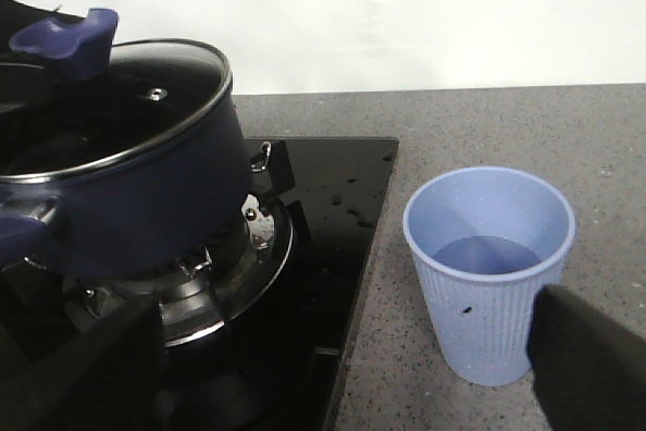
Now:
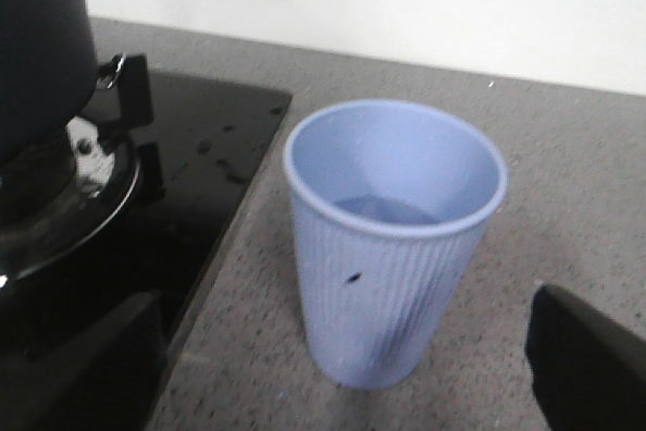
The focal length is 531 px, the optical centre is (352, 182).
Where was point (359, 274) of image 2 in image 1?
[470, 308]
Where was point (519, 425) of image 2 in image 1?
hidden
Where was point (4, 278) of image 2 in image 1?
[222, 322]
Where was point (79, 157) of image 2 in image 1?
[249, 222]
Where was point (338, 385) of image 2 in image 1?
[471, 384]
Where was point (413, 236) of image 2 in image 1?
[505, 280]
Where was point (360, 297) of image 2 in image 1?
[474, 323]
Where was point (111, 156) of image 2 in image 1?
[270, 218]
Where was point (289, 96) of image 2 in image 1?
[396, 142]
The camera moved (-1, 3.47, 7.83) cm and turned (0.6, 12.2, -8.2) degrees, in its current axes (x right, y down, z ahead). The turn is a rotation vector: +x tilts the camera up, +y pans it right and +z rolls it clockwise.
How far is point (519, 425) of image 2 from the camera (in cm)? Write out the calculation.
Match in image 1: hidden, so can't triangulate
Depth by eye ≈ 23.5 cm
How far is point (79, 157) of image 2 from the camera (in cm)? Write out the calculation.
Match in image 1: (249, 222)
Lens distortion: small
Corrected for the turn = (249, 222) rotated by (-0.6, -12.2, 8.2) degrees = (119, 206)
Disparity in y = 206 - 157 = 49 px
Pixels from centre = 206 - 182 = 24 px
Depth = (focal length · move down - pixels from centre · move ahead) / disparity = (531 · 3.47 - 24 · 7.83) / 49 = (1842.57 - 187.92) / 49 = 1654.65 / 49 = 33.8 cm
